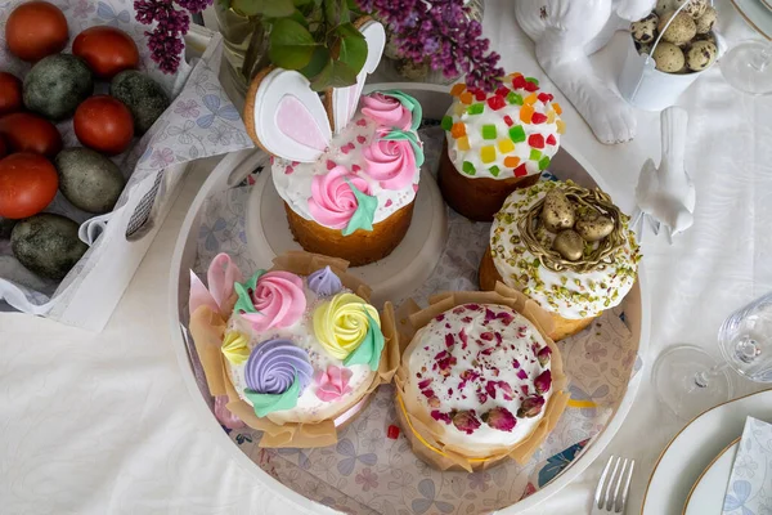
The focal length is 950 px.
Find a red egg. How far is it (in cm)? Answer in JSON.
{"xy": [106, 50], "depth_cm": 74.6}
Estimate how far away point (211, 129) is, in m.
0.729
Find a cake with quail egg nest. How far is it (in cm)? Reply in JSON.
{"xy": [562, 252], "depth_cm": 67.5}
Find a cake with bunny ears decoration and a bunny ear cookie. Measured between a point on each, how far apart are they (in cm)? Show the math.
Cake with bunny ears decoration: at (340, 157), depth ≈ 68.1 cm
Bunny ear cookie: at (353, 93), depth ≈ 65.8 cm
Difference in the image plane ≈ 4.3 cm
Depth difference = 68.1 - 65.8 = 2.3 cm
Distance = √(difference in the image plane² + depth difference²) = √(4.3² + 2.3²) = 4.9 cm
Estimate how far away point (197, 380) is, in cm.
70.4
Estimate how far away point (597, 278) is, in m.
0.677
